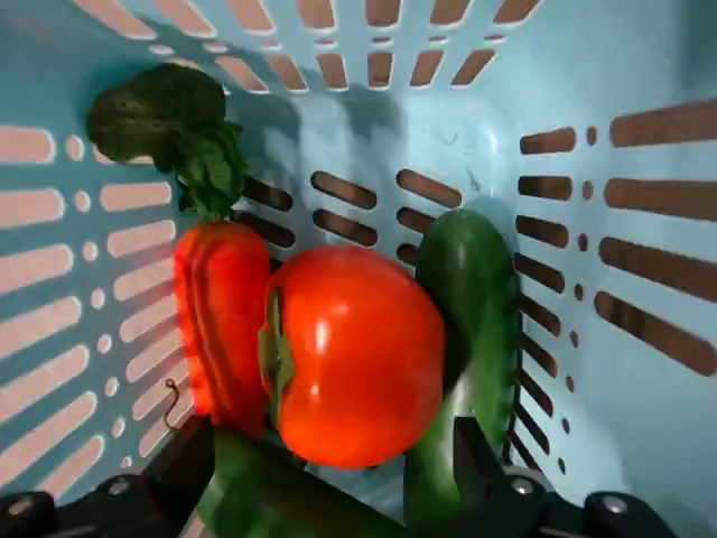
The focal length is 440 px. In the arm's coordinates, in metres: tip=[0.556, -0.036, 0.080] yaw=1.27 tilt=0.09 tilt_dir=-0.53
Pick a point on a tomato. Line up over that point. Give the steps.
Tomato: pixel (356, 353)
Where the gripper would land: (336, 422)
Offset right in the picture ~ 0.008 m
Offset up in the picture ~ 0.028 m
Picture right, in the arm's axes = (cos(yaw), sin(yaw)) = (cos(1.27), sin(1.27)) = (0.296, 0.955)
Picture up, in the arm's axes = (-sin(yaw), cos(yaw)) = (-0.955, 0.296)
Move = offset right * picture right + offset up * picture up = 0.008 * (0.296, 0.955) + 0.028 * (-0.955, 0.296) = (-0.024, 0.016) m
Target = tip + move = (0.556, -0.036) + (-0.024, 0.016) = (0.532, -0.020) m
Length of the move = sqrt((-0.024)**2 + 0.016**2) = 0.029 m
Already lined up (within 0.02 m)? 0.029 >= 0.02, so no
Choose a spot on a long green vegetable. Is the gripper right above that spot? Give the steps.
Long green vegetable: pixel (468, 335)
Where the gripper would land: (336, 422)
Offset right in the picture ~ 0.054 m
Offset up in the picture ~ 0.021 m
Picture right, in the arm's axes = (cos(yaw), sin(yaw)) = (cos(1.27), sin(1.27)) = (0.296, 0.955)
Picture up, in the arm's axes = (-sin(yaw), cos(yaw)) = (-0.955, 0.296)
Move = offset right * picture right + offset up * picture up = 0.054 * (0.296, 0.955) + 0.021 * (-0.955, 0.296) = (-0.004, 0.058) m
Target = tip + move = (0.556, -0.036) + (-0.004, 0.058) = (0.552, 0.022) m
Length of the move = sqrt((-0.004)**2 + 0.058**2) = 0.058 m
Lined up (within 0.02 m)? 0.058 >= 0.02, so no
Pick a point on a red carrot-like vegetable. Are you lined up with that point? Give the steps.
Red carrot-like vegetable: pixel (221, 325)
Where the gripper would land: (336, 422)
Offset right in the picture ~ -0.052 m
Offset up in the picture ~ 0.025 m
Picture right, in the arm's axes = (cos(yaw), sin(yaw)) = (cos(1.27), sin(1.27)) = (0.296, 0.955)
Picture up, in the arm's axes = (-sin(yaw), cos(yaw)) = (-0.955, 0.296)
Move = offset right * picture right + offset up * picture up = -0.052 * (0.296, 0.955) + 0.025 * (-0.955, 0.296) = (-0.039, -0.042) m
Target = tip + move = (0.556, -0.036) + (-0.039, -0.042) = (0.517, -0.078) m
Length of the move = sqrt((-0.039)**2 + (-0.042)**2) = 0.057 m
Lined up (within 0.02 m)? 0.057 >= 0.02, so no
